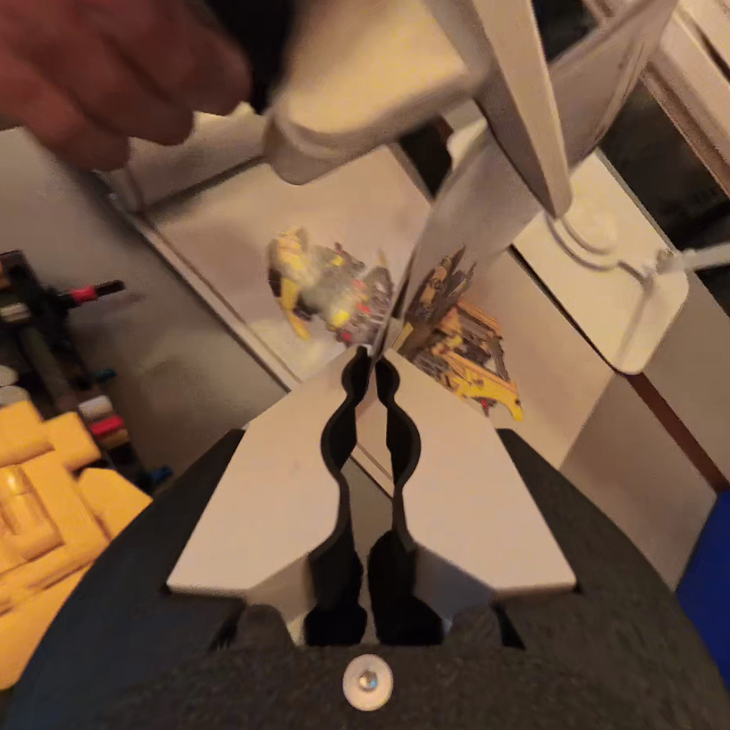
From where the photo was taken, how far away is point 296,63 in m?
0.097

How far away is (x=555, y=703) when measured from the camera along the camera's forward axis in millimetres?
44

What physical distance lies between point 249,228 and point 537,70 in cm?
16.6

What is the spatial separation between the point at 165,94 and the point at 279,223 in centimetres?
11.8

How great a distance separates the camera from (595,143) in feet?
0.537

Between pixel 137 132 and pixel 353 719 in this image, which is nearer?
pixel 353 719

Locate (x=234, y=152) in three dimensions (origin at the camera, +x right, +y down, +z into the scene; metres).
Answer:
(-0.067, -0.108, 0.226)

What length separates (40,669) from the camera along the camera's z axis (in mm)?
53

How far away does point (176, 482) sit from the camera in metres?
0.082

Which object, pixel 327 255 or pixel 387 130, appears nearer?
pixel 387 130

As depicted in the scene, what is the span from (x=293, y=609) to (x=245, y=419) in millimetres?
139

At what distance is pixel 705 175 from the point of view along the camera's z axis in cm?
204.2

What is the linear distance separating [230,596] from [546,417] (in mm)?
250

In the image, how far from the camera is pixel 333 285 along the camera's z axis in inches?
9.42

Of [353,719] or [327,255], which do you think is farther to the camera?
[327,255]

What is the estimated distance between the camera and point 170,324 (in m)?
0.201

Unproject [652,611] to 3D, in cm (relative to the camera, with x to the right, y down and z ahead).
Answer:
(4.2, 3.6, 5.7)

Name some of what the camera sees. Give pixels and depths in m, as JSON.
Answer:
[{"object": "instruction booklet page", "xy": [465, 226], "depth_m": 0.136}]
